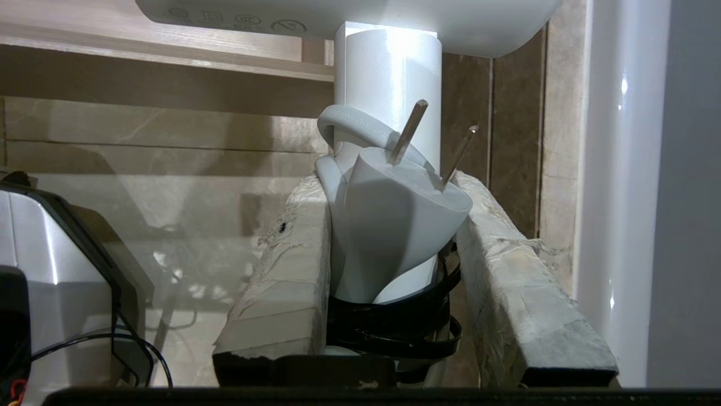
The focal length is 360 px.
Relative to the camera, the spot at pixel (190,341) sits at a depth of 28.4 inches.
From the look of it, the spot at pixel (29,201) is 16.4 inches from the camera.
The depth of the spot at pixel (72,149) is 24.0 inches.
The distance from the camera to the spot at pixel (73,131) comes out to 24.0 inches.
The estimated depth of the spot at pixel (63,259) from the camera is 17.4 inches.
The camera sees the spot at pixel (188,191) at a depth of 27.3 inches.
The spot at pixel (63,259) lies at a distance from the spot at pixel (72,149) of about 10.4 inches.
